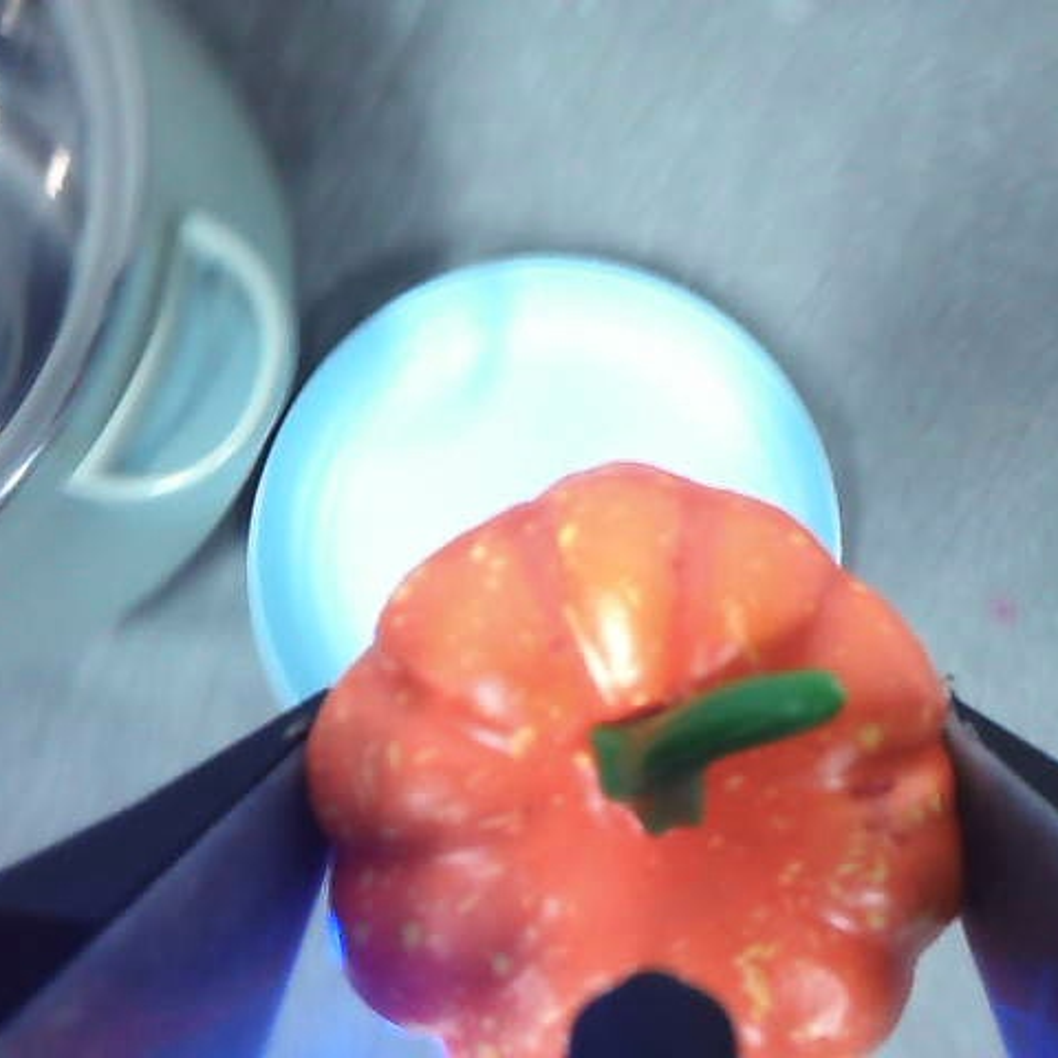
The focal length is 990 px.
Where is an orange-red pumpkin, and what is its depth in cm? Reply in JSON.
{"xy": [644, 770], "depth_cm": 9.0}
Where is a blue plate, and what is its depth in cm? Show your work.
Location: (508, 417)
Opposite edges: (252, 518), (784, 374)
Size in the image = sqrt((784 - 252)^2 + (518 - 374)^2) = 551 px
Real size: about 18.9 cm
Depth = focal length * real size / size in the image = 990 * 18.9 / 551 = 34.0 cm
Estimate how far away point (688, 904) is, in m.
0.10
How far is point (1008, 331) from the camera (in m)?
0.38
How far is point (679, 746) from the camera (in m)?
0.09
